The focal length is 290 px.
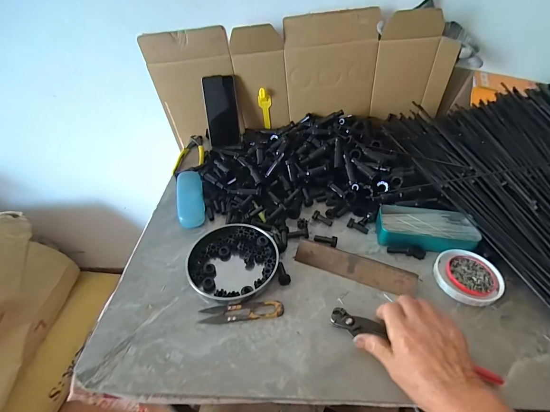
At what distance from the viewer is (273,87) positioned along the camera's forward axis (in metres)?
0.724

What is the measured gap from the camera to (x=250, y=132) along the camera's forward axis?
0.789 m

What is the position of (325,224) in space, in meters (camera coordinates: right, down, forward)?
(0.094, 0.034, 0.538)

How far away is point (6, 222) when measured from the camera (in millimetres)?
914

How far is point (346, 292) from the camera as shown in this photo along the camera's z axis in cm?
43.2

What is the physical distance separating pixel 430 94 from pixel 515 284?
47.0 cm

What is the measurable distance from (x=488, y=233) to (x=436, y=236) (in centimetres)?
7.8

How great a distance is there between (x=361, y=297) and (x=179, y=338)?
0.862 ft

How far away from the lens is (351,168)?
1.926 feet

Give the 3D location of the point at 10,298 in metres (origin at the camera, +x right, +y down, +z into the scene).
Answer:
(-0.837, 0.293, 0.913)

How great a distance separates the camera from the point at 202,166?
2.194 feet

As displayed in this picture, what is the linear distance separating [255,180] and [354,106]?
1.163 feet

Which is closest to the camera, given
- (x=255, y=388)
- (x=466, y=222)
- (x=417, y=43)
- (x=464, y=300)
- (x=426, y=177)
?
(x=255, y=388)

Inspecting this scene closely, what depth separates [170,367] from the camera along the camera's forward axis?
367 millimetres

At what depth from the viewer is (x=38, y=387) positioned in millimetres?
948

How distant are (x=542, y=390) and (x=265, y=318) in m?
0.338

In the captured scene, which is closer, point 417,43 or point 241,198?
point 241,198

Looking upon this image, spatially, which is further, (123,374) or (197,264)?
(197,264)

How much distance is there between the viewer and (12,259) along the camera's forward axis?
0.912 m

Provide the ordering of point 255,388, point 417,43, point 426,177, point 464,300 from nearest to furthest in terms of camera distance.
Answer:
point 255,388
point 464,300
point 426,177
point 417,43

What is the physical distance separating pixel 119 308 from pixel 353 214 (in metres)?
0.423

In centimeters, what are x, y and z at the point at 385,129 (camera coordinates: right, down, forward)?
(26.0, -17.9, 67.6)
